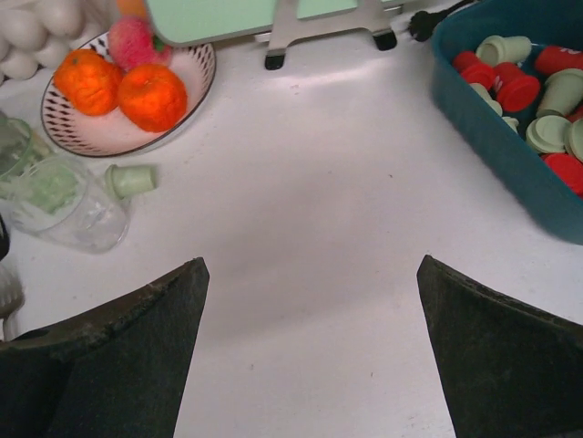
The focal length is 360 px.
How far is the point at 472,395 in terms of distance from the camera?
9.3 centimetres

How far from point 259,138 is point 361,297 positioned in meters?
0.197

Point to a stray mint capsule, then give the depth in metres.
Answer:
[132,180], 0.354 metres

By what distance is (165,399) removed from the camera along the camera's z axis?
0.315 feet

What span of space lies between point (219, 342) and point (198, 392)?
41 mm

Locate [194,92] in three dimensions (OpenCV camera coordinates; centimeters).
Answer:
(-11.2, -14.7, 40.8)

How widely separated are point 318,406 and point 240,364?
0.069m

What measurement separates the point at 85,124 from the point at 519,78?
1.492 feet

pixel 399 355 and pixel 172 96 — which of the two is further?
pixel 172 96

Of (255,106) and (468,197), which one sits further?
(255,106)

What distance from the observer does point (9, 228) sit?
377 mm

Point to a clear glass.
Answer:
(64, 205)

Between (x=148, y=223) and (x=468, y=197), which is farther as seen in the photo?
(x=148, y=223)

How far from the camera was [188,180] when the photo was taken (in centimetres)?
37.2

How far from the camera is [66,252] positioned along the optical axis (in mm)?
356

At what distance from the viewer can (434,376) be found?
10.33 inches

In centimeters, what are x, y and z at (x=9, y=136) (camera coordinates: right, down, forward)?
(-28.2, -8.4, 35.3)

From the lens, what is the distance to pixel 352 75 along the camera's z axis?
40.0 cm

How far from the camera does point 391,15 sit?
38.8 centimetres
